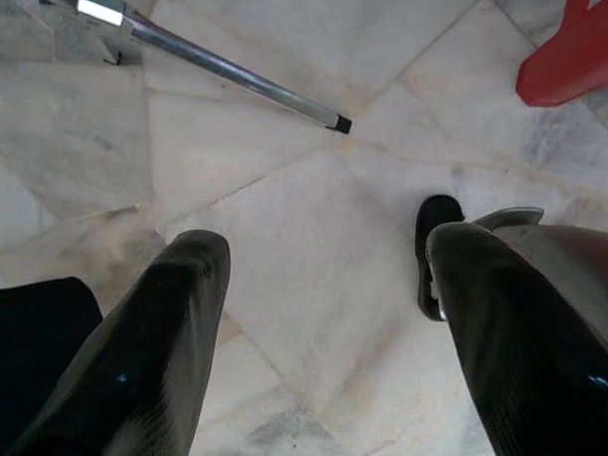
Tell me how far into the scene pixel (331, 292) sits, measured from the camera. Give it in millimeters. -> 660 mm.
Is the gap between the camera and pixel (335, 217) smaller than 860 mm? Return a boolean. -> True
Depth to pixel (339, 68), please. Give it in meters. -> 0.623 m.
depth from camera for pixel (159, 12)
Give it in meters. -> 0.660 m.
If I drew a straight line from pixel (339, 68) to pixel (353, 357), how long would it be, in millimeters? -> 463 mm.
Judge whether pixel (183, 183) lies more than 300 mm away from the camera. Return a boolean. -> True
